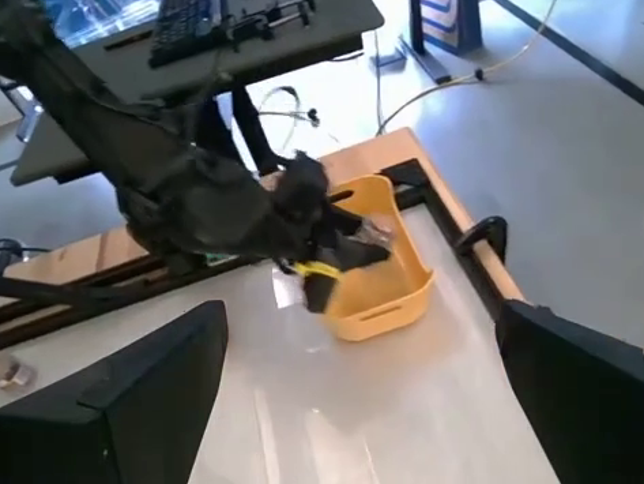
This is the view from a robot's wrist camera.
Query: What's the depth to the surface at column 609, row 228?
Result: The surface at column 609, row 228 sits about 155 centimetres away.
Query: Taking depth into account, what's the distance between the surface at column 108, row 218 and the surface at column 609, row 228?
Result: ~218 centimetres
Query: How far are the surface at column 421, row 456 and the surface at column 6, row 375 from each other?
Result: My estimate is 54 centimetres.
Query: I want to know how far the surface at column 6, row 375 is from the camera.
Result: It's roughly 58 centimetres from the lens.
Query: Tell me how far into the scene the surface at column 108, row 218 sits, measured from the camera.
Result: I'd estimate 220 centimetres.
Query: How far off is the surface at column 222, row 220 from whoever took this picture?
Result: I'd say 37 centimetres.
